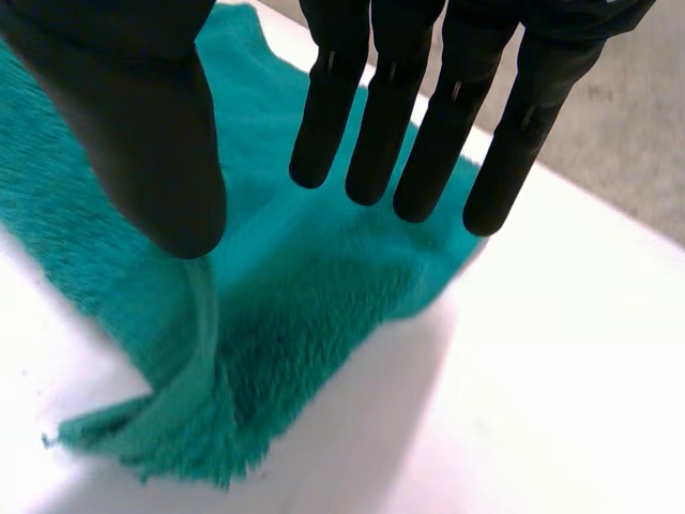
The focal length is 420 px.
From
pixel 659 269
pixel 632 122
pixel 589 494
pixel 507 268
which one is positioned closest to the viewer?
pixel 589 494

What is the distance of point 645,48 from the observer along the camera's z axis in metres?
0.483

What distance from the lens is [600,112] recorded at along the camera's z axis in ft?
1.726

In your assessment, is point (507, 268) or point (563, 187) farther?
point (563, 187)

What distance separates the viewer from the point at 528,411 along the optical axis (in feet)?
0.618

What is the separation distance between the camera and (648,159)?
0.523 meters

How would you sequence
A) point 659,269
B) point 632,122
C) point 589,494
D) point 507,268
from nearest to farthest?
point 589,494 < point 507,268 < point 659,269 < point 632,122

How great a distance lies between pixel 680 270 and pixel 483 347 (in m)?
0.387

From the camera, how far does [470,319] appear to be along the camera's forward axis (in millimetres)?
222

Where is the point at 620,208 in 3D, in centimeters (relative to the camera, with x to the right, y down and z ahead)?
(37.6, -6.1, 55.9)

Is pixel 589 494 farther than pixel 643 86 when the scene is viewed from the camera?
No

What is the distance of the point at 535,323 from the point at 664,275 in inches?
10.63

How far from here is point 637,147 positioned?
1.716ft

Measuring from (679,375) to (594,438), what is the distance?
12.6 centimetres

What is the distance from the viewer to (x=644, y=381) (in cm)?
24.6

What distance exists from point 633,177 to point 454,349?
490 millimetres

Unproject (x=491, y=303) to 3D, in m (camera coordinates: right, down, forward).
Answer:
(0.088, 0.029, 0.242)

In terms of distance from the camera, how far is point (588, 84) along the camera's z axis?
1.707 feet

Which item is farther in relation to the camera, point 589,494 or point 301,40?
point 301,40

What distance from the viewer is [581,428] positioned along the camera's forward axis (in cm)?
19.4

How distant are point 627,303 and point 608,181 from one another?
0.974 ft

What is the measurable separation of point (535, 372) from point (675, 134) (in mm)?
467

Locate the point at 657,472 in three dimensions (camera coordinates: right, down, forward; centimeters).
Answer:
(14.6, 10.0, 19.1)
